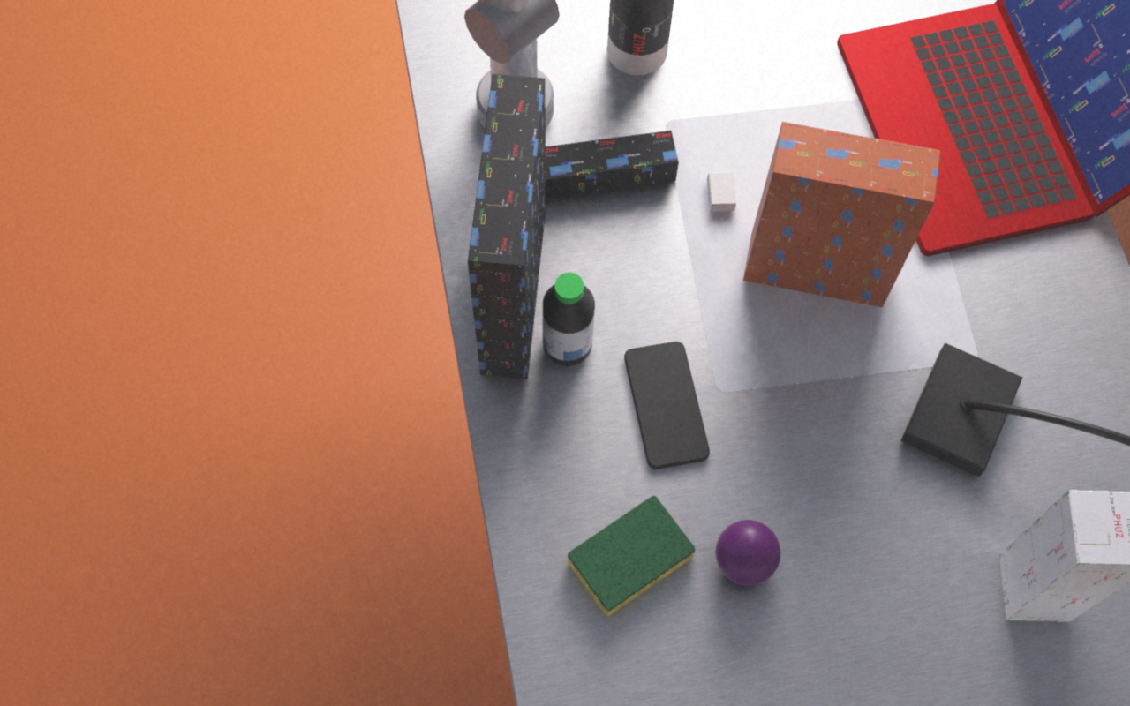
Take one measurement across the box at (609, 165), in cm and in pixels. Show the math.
Actual size ≈ 5.7 cm
Opposite edges: (606, 139), (613, 188)
Apparent size = √((613 − 606)² + (188 − 139)²) = 49 px
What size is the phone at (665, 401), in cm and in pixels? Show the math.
Actual size ≈ 14.0 cm
Opposite edges: (653, 345), (680, 464)
Apparent size = √((680 − 653)² + (464 − 345)²) = 122 px
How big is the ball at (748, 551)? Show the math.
Actual size ≈ 6.5 cm
Opposite edges: (725, 575), (771, 529)
Apparent size = √((771 − 725)² + (575 − 529)²) = 65 px
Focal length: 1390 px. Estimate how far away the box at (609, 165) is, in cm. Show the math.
Distance = focal length × actual size ÷ apparent size = 1390 × 5.7 ÷ 49 = 161.7 cm
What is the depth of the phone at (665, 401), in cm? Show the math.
Distance = focal length × actual size ÷ apparent size = 1390 × 14.0 ÷ 122 = 159.5 cm
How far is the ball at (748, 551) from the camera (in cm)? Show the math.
Distance = focal length × actual size ÷ apparent size = 1390 × 6.5 ÷ 65 = 139.0 cm
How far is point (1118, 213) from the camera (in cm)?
200.4
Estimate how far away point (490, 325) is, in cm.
141.7
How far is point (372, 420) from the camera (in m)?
2.21
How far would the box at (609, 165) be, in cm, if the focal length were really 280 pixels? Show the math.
Distance = focal length × actual size ÷ apparent size = 280 × 5.7 ÷ 49 = 32.6 cm
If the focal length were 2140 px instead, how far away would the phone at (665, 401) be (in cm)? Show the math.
Distance = focal length × actual size ÷ apparent size = 2140 × 14.0 ÷ 122 = 245.6 cm
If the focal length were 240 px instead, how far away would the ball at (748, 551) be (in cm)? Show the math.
Distance = focal length × actual size ÷ apparent size = 240 × 6.5 ÷ 65 = 24.0 cm
